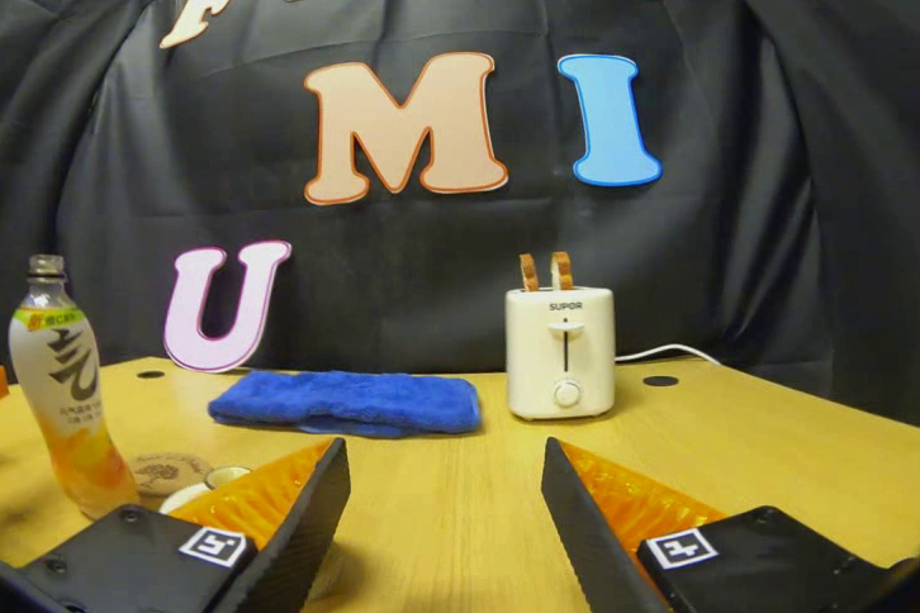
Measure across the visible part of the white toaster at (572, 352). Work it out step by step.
Real size ≈ 13.2 cm
Opposite edges: (507, 354), (614, 352)
Apparent size = sqrt((614 - 507)^2 + (354 - 352)^2) = 107 px
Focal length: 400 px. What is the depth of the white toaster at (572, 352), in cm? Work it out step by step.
Distance from the camera = focal length * real size / apparent size = 400 * 13.2 / 107 = 49.3 cm
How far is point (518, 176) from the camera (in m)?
0.726
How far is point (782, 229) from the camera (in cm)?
64.7
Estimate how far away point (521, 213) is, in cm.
73.1
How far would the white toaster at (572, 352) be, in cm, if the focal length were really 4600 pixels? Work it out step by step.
Distance from the camera = focal length * real size / apparent size = 4600 * 13.2 / 107 = 567.5 cm
